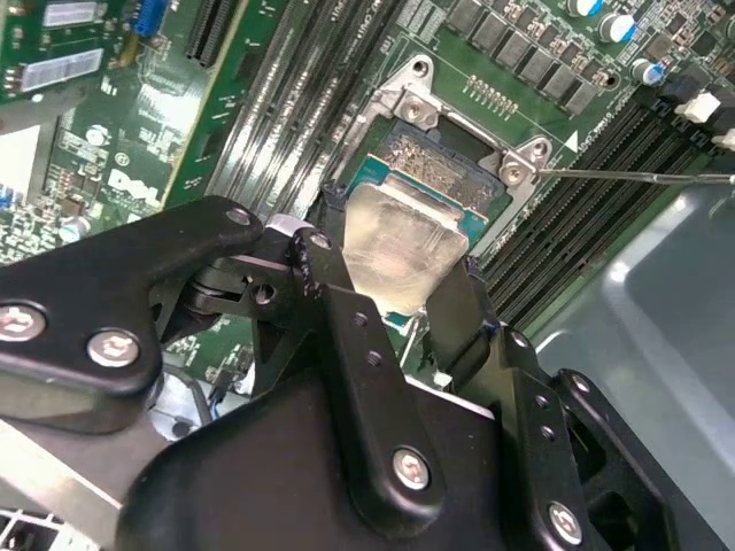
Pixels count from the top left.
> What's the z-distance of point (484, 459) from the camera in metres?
0.080
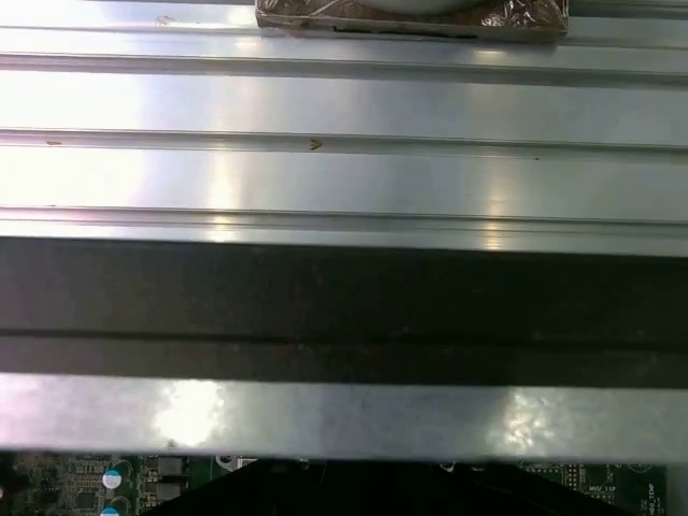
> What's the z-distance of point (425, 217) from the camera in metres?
0.222
